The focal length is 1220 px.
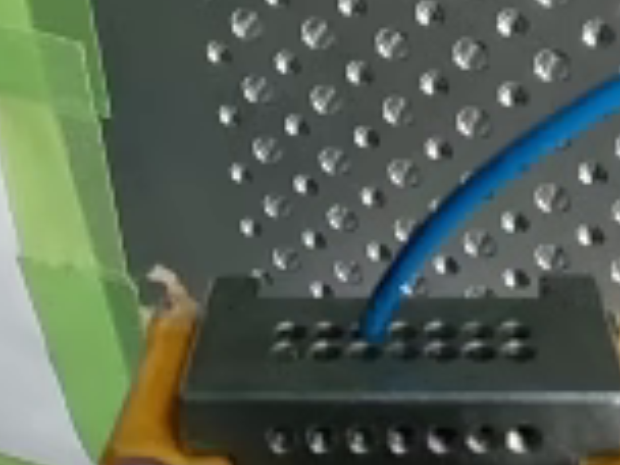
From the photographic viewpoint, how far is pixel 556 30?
278 mm

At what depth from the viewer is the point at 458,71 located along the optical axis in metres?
0.30

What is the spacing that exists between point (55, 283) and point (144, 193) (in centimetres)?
6.6

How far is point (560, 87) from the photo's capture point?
0.941 ft

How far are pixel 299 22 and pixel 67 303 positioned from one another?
0.16 m

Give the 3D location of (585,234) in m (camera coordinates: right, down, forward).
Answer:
(0.072, 0.001, 0.316)

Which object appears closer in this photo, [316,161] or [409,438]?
[409,438]

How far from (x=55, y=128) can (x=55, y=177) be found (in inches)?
0.81

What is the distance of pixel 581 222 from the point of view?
0.31m

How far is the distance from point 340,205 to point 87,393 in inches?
6.29

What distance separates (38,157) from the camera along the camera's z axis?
38.2 centimetres

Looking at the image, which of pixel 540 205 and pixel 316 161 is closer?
pixel 540 205

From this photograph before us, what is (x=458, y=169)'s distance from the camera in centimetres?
31.6

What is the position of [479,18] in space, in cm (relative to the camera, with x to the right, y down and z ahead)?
(4.0, -5.0, 28.4)

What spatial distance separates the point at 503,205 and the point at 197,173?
0.09m

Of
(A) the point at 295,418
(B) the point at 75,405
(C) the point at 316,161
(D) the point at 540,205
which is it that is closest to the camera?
(A) the point at 295,418

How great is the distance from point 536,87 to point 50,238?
0.18 m

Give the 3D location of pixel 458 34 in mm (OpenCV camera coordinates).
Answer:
(35, -47, 289)

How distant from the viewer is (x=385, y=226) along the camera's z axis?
34.0 cm

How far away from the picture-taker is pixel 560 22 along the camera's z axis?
0.28m

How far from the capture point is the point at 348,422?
102mm

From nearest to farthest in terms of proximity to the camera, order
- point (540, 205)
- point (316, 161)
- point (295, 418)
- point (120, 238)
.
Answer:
point (295, 418)
point (540, 205)
point (316, 161)
point (120, 238)
